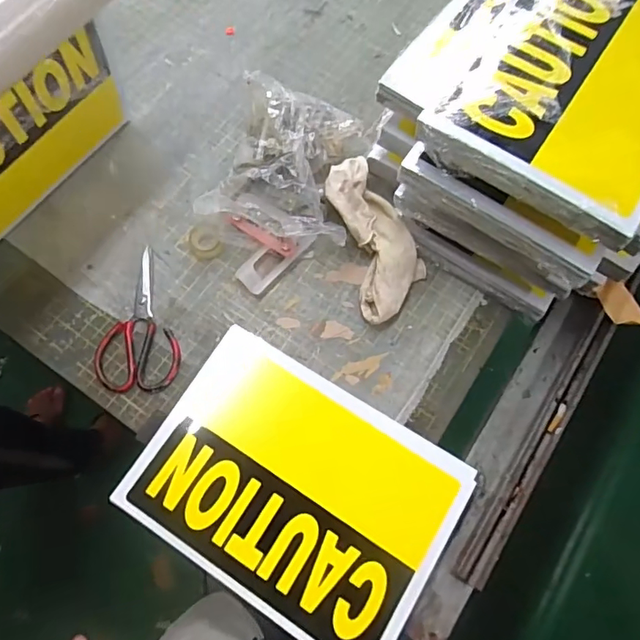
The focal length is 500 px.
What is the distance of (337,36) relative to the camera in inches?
35.36

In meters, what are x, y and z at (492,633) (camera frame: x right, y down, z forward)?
(0.427, 0.777, 1.244)

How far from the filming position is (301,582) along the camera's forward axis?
56.6 cm

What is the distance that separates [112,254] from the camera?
743 mm

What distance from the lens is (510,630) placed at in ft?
4.100

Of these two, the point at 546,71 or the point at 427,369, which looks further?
the point at 427,369

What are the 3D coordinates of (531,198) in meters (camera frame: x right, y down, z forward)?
(0.231, -0.133, 0.548)

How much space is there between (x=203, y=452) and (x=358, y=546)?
0.212m

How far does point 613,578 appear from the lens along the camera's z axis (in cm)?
129.3

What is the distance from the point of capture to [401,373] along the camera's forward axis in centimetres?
67.7

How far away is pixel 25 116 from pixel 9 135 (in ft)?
0.100

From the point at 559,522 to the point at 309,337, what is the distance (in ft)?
3.321

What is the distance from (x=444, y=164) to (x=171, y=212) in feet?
1.376

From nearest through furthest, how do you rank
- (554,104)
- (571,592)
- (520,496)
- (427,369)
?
1. (554,104)
2. (520,496)
3. (427,369)
4. (571,592)

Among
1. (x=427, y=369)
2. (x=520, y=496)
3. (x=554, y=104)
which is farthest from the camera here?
(x=427, y=369)

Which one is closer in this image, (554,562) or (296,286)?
(296,286)

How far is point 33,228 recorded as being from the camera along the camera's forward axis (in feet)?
2.469

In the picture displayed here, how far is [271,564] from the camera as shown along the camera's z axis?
1.873 feet

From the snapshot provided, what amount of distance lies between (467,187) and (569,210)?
0.113 metres

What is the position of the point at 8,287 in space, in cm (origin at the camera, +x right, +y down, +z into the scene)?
(-44.3, -4.6, 71.4)

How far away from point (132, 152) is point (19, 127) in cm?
21.1

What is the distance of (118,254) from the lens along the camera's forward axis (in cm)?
74.3
